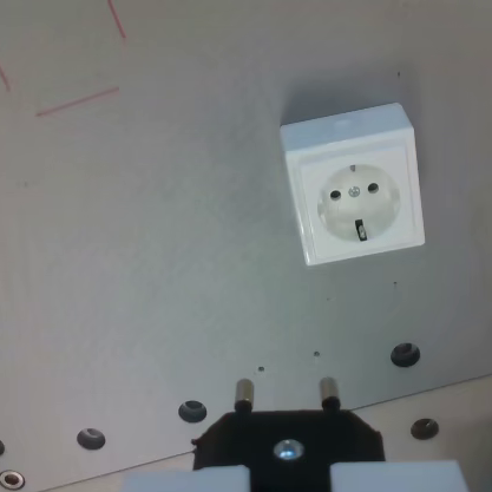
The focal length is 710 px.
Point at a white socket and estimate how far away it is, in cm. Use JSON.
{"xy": [349, 162], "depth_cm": 33.3}
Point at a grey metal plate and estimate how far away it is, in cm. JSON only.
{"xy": [98, 266], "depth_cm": 41.1}
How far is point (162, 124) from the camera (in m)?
0.374
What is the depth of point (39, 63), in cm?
35.9
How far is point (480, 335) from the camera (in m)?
0.439
